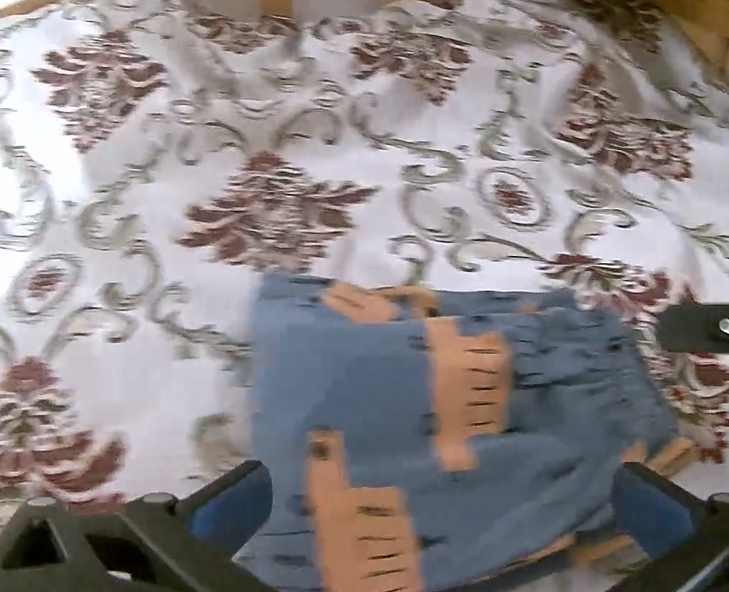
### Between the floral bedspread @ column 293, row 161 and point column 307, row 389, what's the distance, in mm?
330 millimeters.

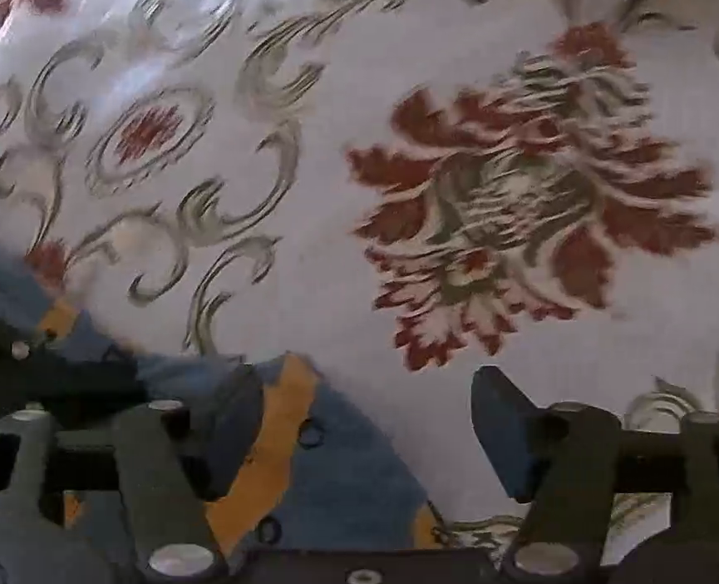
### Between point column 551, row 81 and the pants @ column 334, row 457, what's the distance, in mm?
206 millimeters.

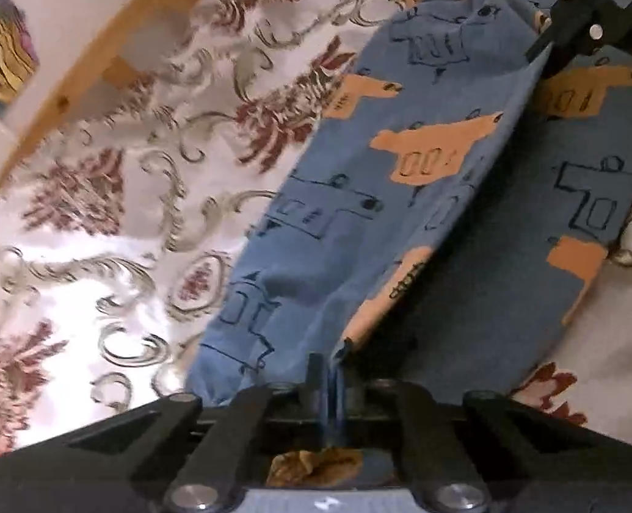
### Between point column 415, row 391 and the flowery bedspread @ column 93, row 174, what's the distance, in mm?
533 millimeters.

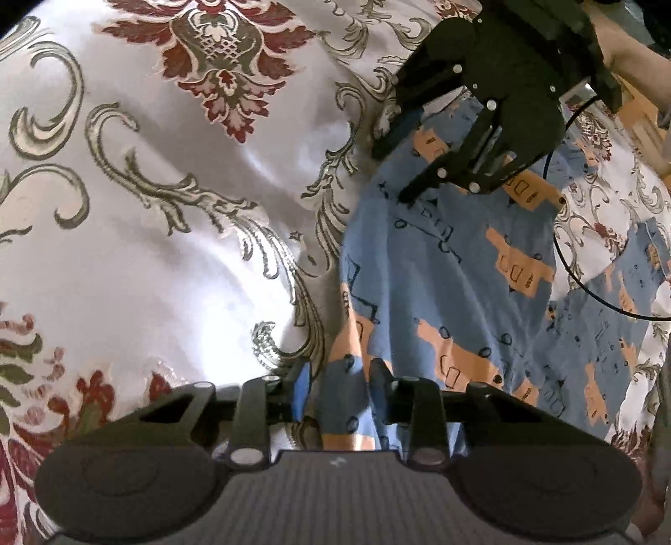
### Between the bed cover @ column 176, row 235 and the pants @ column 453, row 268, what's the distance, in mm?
193 millimeters.

